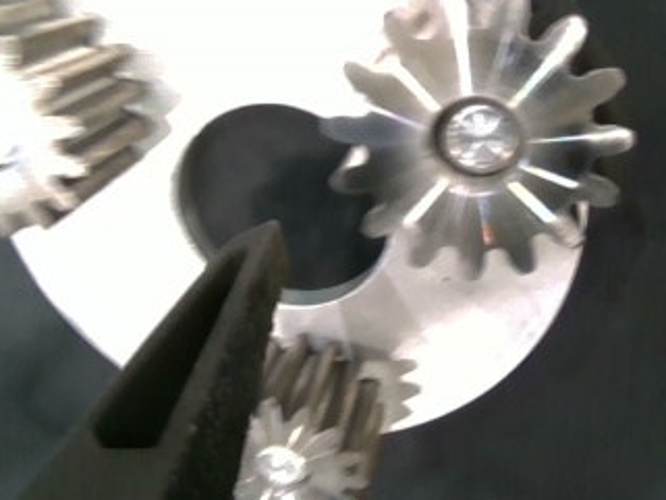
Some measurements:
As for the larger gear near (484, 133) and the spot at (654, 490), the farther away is the spot at (654, 490).
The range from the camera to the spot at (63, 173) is thirteen centimetres.
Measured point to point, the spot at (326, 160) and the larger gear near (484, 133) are six centimetres apart.
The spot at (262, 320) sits twelve centimetres from the camera.
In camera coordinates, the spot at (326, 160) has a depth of sixteen centimetres.
